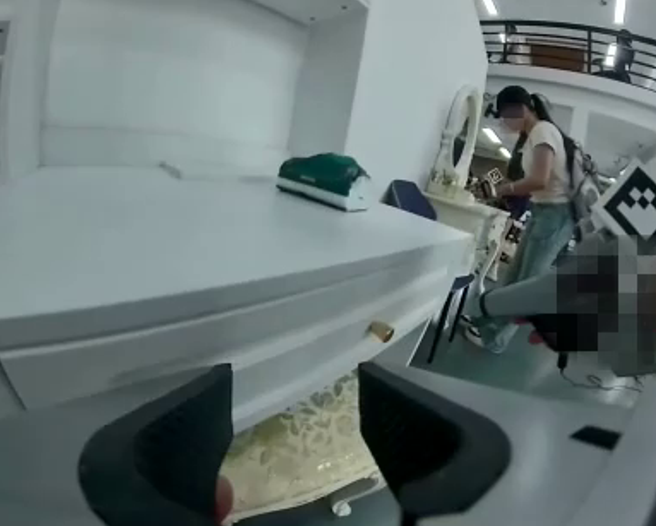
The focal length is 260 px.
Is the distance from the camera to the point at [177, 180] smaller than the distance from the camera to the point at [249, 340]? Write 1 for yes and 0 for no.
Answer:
0
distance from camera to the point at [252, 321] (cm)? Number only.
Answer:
16.5
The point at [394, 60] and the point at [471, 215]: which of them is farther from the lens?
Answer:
point at [471, 215]
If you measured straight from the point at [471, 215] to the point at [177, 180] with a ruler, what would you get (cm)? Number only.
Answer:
149.3
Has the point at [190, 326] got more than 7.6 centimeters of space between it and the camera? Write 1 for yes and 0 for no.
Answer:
1
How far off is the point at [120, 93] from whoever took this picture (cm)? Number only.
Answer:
40.1
